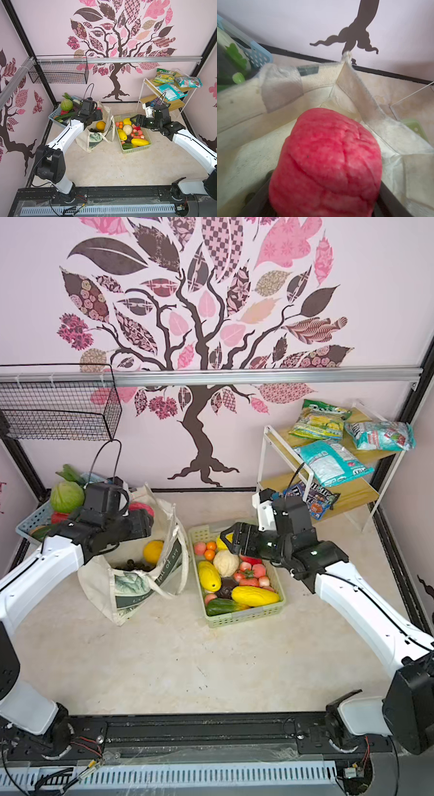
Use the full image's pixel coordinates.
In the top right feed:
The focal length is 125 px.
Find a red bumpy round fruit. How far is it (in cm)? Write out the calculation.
Location: (325, 163)
Opposite edges: (279, 156), (379, 190)
Apparent size = √((379 − 279)² + (190 − 156)²) = 106 px
True size ≈ 5.9 cm
Distance = focal length × true size / apparent size = 125 × 5.9 / 106 = 7.0 cm
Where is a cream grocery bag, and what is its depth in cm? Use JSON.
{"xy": [228, 136], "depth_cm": 10.9}
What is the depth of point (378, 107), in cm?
10.8
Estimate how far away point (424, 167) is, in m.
0.116
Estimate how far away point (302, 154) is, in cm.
6.5
